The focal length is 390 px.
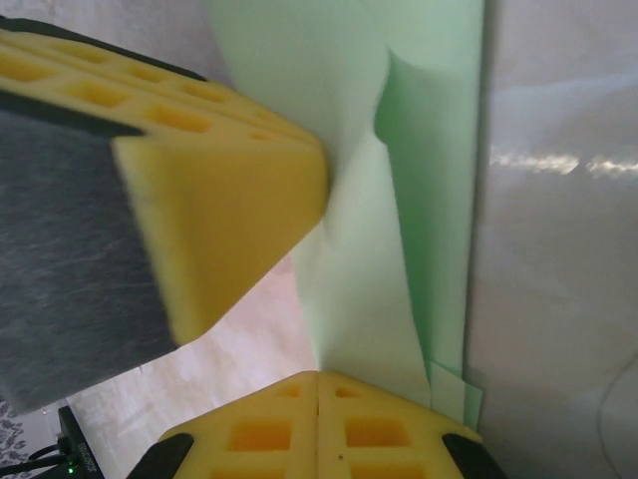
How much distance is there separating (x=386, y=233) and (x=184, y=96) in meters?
0.045

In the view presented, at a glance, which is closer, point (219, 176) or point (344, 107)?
point (219, 176)

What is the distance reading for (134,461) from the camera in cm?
25.0

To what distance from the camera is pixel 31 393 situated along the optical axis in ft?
0.161

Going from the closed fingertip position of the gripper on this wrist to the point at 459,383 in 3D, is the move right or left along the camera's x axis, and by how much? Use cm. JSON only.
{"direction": "right", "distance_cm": 2.4}

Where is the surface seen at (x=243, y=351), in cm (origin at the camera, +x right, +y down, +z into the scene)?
(-2.4, 3.4, 12.4)

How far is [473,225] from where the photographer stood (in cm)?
6.4

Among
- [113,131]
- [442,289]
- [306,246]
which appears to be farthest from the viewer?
[306,246]

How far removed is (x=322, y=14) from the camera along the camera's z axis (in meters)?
0.076

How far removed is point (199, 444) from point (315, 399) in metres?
0.023

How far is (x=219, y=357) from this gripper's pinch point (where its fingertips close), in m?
0.056

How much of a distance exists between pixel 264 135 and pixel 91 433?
1.263ft

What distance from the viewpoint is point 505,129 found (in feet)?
0.190

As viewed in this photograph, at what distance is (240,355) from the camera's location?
12.6cm

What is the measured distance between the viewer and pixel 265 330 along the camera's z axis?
11.3 centimetres

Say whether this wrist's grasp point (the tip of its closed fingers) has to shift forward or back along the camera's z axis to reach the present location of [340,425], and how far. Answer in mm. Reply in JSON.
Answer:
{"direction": "back", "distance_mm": 27}

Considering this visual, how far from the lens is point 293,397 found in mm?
77

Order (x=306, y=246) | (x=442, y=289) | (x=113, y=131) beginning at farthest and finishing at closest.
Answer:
(x=306, y=246) > (x=442, y=289) > (x=113, y=131)

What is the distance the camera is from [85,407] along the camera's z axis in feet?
1.139

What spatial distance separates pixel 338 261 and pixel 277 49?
0.162ft

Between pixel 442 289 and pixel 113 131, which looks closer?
pixel 113 131

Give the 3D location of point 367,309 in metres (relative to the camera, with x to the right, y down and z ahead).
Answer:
(0.010, 0.013, 0.078)

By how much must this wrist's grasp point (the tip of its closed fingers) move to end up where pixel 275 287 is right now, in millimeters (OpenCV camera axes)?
(-12, -23, 13)

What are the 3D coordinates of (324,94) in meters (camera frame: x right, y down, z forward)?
(0.001, -0.030, 0.080)

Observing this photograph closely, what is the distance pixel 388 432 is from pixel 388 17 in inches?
2.86

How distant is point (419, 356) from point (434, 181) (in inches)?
1.27
